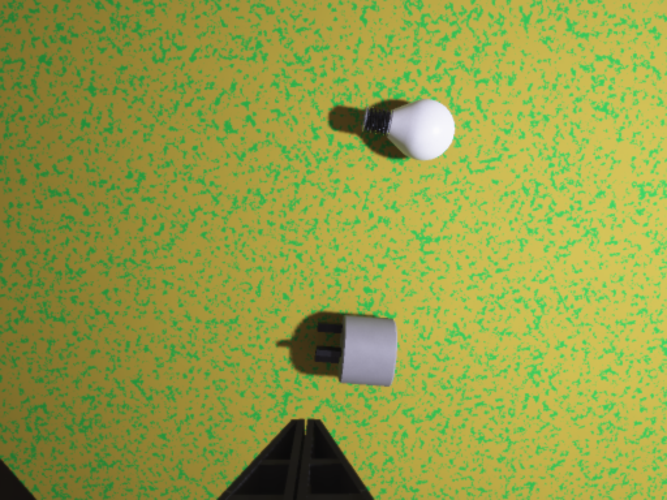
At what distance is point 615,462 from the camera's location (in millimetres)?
370

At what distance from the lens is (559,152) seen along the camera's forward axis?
0.332 meters

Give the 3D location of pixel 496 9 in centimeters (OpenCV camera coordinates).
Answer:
(10.7, -15.7, 31.7)

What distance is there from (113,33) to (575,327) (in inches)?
14.85

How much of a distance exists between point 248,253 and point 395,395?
151 millimetres

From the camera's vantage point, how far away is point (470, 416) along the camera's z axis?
36.3cm

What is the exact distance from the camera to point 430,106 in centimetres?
29.4

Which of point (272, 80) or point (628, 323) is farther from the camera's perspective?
point (628, 323)

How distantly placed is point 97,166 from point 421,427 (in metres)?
0.298

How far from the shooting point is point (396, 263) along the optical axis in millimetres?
343

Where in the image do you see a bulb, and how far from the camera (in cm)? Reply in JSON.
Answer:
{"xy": [413, 128], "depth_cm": 29.3}

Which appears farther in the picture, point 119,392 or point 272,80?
point 119,392

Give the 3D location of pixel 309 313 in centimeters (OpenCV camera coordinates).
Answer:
(-1.7, 4.5, 34.8)

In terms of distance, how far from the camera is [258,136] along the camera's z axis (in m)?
0.328

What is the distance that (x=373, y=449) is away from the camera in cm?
36.6

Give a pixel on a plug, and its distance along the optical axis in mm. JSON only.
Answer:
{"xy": [362, 349], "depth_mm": 310}

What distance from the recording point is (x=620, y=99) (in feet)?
1.073

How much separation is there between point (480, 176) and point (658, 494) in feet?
0.940
